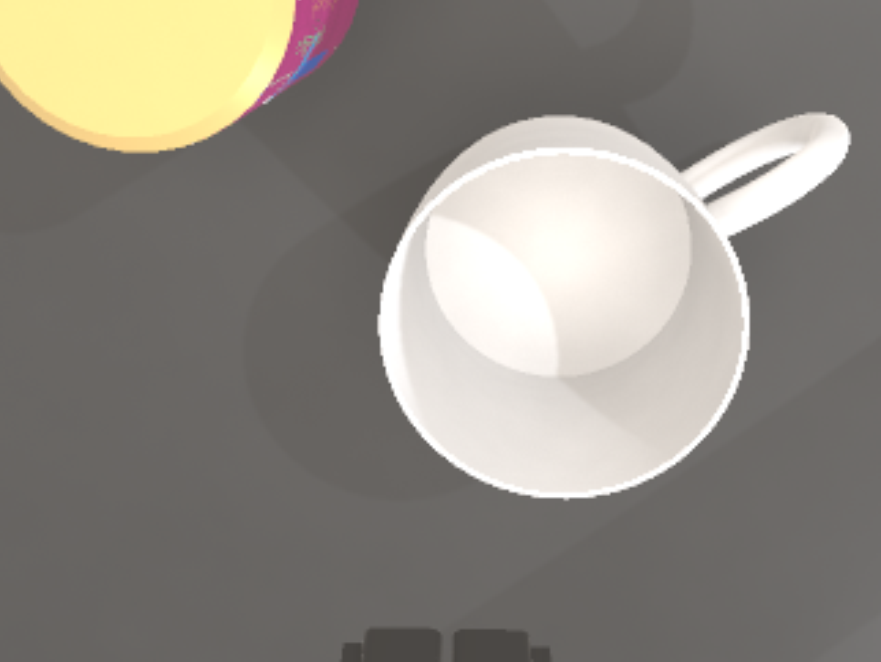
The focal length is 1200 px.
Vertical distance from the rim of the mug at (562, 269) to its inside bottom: 76 millimeters
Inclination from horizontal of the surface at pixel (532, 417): 87°
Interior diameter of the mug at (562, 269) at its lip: 90 millimeters
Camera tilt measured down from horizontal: 71°
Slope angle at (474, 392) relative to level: 87°
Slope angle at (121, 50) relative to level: 0°
